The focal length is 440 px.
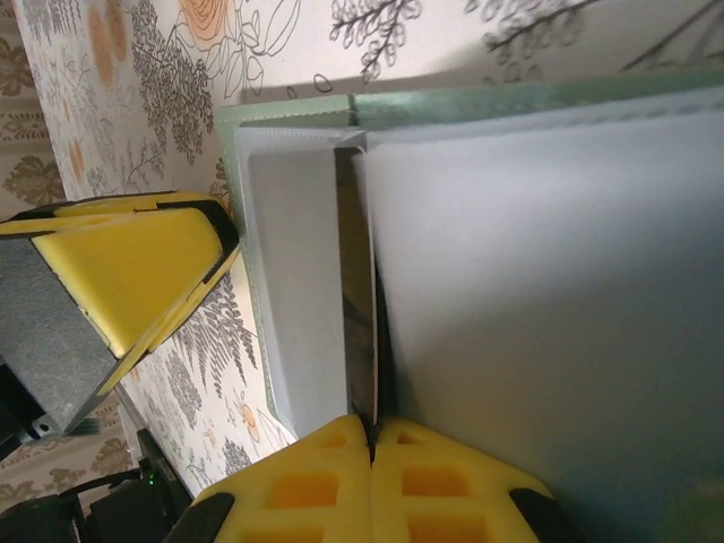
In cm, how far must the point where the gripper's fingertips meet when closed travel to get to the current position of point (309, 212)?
5.1

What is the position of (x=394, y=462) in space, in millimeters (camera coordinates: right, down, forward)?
(5, 31, 70)

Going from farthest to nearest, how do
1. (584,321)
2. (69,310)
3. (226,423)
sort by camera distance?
(226,423) → (69,310) → (584,321)

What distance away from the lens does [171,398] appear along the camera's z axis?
1.063ft

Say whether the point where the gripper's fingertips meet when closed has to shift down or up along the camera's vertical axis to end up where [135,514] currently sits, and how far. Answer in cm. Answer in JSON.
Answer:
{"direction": "down", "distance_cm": 17.4}

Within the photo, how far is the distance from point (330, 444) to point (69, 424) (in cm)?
9.1

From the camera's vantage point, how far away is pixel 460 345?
7.1 centimetres

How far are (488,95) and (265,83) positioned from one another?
0.07m

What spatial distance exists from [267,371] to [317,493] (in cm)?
9.3

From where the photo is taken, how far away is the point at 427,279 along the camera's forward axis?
2.92 inches

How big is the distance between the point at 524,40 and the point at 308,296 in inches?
2.89

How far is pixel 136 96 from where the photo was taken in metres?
0.21

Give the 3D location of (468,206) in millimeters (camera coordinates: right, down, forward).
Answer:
(15, -9, 65)

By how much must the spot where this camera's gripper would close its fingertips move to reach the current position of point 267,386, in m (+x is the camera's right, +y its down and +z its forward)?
(-0.038, 0.008, 0.072)

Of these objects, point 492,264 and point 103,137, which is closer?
point 492,264

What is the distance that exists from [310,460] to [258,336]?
0.309 ft

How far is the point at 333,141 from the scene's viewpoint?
8.7 cm

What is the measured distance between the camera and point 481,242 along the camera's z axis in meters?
0.06

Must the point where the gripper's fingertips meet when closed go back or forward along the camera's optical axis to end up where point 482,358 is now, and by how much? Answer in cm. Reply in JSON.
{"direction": "back", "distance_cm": 2.5}

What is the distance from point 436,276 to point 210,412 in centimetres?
21.2

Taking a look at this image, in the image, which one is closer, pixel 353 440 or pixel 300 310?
pixel 353 440

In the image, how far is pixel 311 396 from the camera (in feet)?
0.41

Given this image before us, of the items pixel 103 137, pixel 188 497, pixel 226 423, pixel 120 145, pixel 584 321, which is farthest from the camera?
pixel 188 497

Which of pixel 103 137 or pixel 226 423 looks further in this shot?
pixel 103 137

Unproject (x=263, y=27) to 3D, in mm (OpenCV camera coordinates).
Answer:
(-26, -61, 109)

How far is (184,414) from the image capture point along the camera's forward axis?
301 millimetres

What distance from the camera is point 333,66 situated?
3.64 inches
